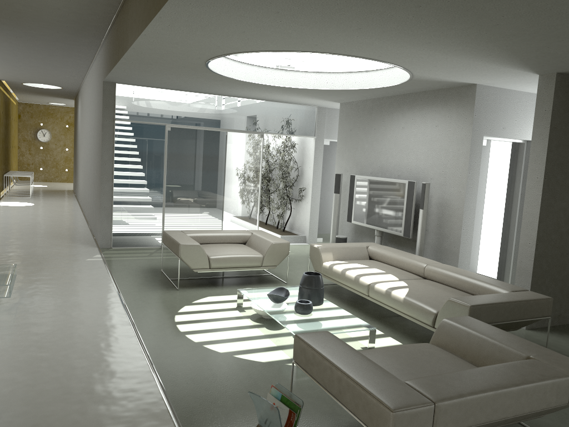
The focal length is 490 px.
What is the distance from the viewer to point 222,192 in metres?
8.88

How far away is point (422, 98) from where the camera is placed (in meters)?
6.82

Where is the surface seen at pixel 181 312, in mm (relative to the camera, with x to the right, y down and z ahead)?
(-1070, 1035, 5141)

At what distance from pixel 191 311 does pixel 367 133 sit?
430 cm

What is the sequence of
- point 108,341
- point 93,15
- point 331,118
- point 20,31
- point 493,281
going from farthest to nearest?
point 331,118, point 20,31, point 93,15, point 493,281, point 108,341

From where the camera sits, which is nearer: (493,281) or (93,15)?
(493,281)

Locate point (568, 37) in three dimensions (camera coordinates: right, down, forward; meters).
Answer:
(2.14, -1.33, 3.71)

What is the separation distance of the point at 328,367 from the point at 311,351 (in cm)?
20

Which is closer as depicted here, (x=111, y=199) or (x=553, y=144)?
(x=553, y=144)

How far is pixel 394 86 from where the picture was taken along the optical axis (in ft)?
21.4

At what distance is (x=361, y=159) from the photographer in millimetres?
8143

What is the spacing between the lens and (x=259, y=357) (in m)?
4.12

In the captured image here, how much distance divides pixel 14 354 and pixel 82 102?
35.0 ft

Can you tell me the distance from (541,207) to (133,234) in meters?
6.16

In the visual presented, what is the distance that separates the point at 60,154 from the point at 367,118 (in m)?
17.4

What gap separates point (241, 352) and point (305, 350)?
4.57 feet

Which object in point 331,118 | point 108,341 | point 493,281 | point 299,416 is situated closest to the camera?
point 299,416

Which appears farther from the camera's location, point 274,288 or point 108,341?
point 274,288

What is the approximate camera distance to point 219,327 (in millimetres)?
4767

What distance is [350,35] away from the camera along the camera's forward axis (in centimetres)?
407

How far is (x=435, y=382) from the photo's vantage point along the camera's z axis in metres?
2.50

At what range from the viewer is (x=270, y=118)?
9.13 meters

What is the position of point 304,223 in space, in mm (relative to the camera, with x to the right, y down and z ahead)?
(409, 196, 9943)
